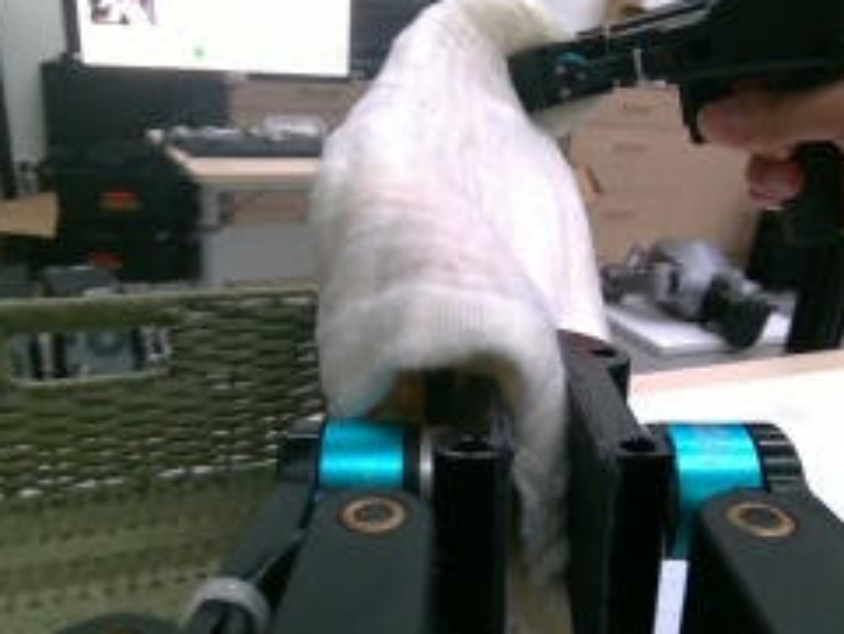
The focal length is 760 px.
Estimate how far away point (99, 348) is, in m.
1.645
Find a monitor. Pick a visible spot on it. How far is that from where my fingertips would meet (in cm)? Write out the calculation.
Where the fingertips would meet: at (514, 403), depth: about 11.2 cm
Monitor: at (215, 5), depth: about 160.1 cm
Ahead = object depth - fingertip depth = 160.1 - 11.2 = 148.9 cm
Right of the fingertips: about -49.2 cm
Down from the fingertips: about -75.5 cm
Distance = sqrt(ahead^2 + right^2 + down^2) = sqrt(148.9^2 + (-49.2)^2 + (-75.5)^2) = 174.0 cm
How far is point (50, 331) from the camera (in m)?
0.397
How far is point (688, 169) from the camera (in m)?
3.138
